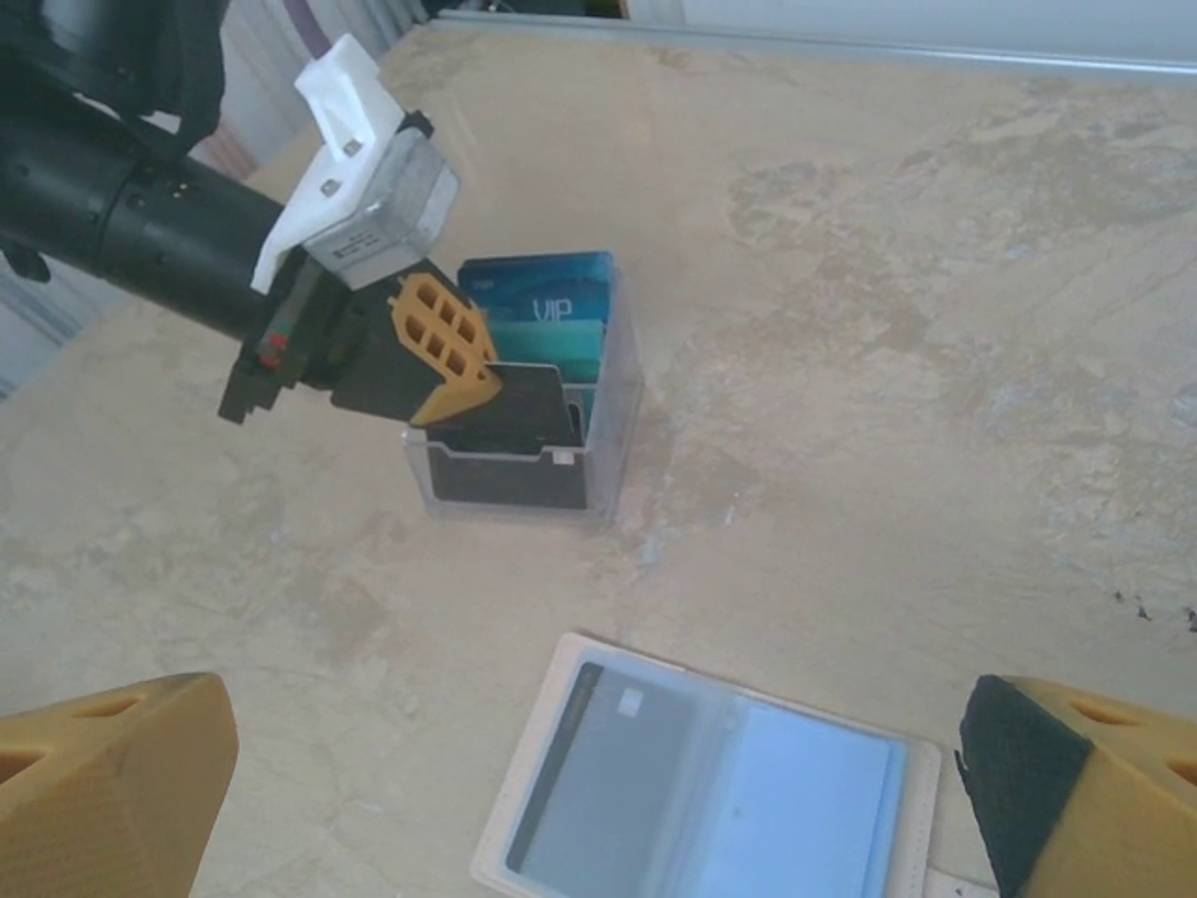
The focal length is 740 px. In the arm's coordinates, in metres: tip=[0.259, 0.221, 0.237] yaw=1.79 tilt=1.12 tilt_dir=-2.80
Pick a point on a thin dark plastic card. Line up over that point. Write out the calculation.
Thin dark plastic card: pixel (519, 416)
Spot straight below the gripper: (756, 887)
Offset right in the picture ≈ -0.085 m
Offset up in the picture ≈ 0.194 m
Picture right, in the arm's axes = (cos(yaw), sin(yaw)) = (cos(1.79), sin(1.79)) = (-0.217, 0.976)
Picture up, in the arm's axes = (-sin(yaw), cos(yaw)) = (-0.976, -0.217)
Move = offset right × picture right + offset up × picture up = -0.085 × (-0.217, 0.976) + 0.194 × (-0.976, -0.217) = (-0.171, -0.125) m
New position = tip + move = (0.259, 0.221) + (-0.171, -0.125) = (0.088, 0.096) m
Distance to move = √((-0.171)² + (-0.125)²) = 0.212 m
Lined up to begin with (within 0.02 m)? 0.212 ≥ 0.02, so no
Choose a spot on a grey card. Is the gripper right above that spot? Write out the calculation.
Grey card: pixel (578, 769)
Spot straight below the gripper: (756, 887)
Offset right in the picture ≈ -0.068 m
Offset up in the picture ≈ 0.044 m
Picture right, in the arm's axes = (cos(yaw), sin(yaw)) = (cos(1.79), sin(1.79)) = (-0.217, 0.976)
Picture up, in the arm's axes = (-sin(yaw), cos(yaw)) = (-0.976, -0.217)
Move = offset right × picture right + offset up × picture up = -0.068 × (-0.217, 0.976) + 0.044 × (-0.976, -0.217) = (-0.028, -0.076) m
New position = tip + move = (0.259, 0.221) + (-0.028, -0.076) = (0.231, 0.145) m
Distance to move = √((-0.028)² + (-0.076)²) = 0.081 m
Lined up (within 0.02 m)? 0.081 ≥ 0.02, so no
